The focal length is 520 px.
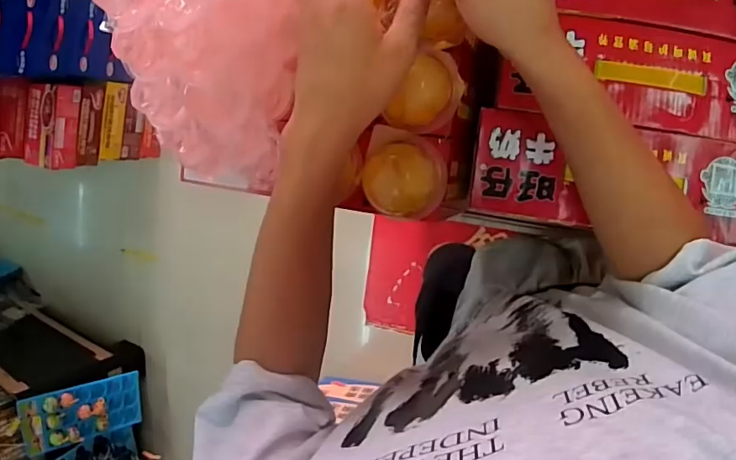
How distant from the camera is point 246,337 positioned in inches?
15.58

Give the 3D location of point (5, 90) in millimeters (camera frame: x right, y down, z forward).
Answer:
(-1258, -438, 1407)

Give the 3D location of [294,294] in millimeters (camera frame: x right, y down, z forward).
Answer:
(-53, 47, 374)

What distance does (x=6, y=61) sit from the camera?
3.846 ft

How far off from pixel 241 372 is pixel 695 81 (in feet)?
1.452

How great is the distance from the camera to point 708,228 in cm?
37.6

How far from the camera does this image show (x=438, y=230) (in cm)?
157.5

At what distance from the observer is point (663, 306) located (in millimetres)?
305

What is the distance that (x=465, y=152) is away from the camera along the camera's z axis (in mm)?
452

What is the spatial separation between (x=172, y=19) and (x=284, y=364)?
0.267 meters

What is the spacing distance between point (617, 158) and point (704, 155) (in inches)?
5.34

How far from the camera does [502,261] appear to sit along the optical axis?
0.603 metres

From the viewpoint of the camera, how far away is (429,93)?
0.372 meters

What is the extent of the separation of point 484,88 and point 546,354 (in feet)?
0.812

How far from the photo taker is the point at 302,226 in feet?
1.161

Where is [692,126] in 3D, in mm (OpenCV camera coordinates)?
(276, -86, 374)
